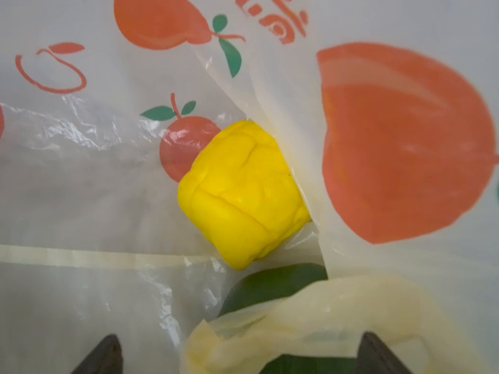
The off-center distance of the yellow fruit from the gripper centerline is 0.1 cm to the right.
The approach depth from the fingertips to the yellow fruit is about 6.7 cm.
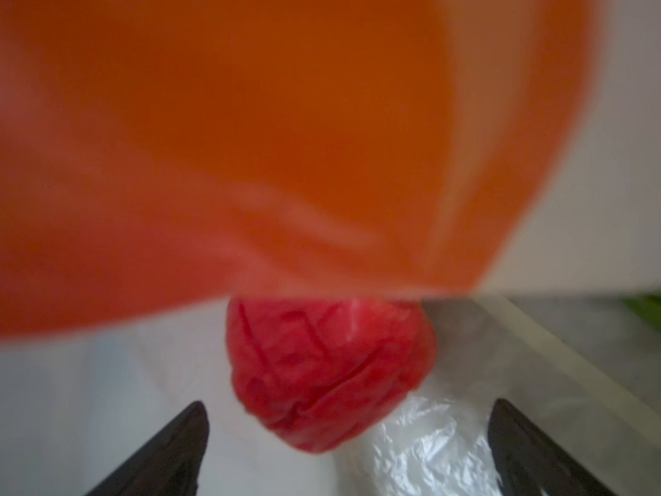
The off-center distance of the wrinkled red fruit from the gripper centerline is 0.5 cm to the left.
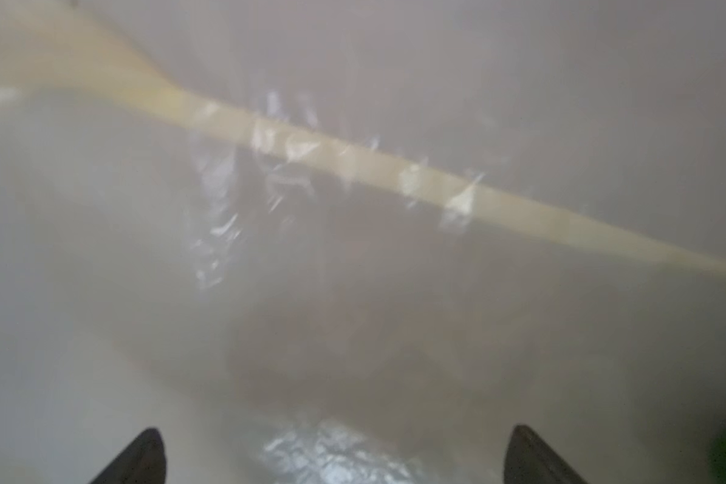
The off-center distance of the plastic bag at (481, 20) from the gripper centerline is 5.1 cm to the right.
